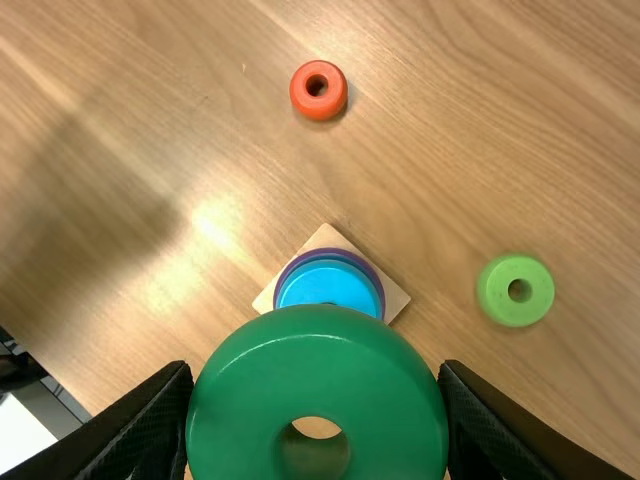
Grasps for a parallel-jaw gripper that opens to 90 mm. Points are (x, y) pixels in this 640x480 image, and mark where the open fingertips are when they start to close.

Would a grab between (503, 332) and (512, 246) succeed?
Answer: Yes

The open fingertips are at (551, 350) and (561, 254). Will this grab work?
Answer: No

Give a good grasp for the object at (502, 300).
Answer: [[496, 335], [521, 243]]

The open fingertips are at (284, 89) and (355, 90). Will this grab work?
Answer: Yes

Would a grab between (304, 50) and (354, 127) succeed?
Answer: Yes

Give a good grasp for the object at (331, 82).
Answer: [[278, 102], [360, 87]]

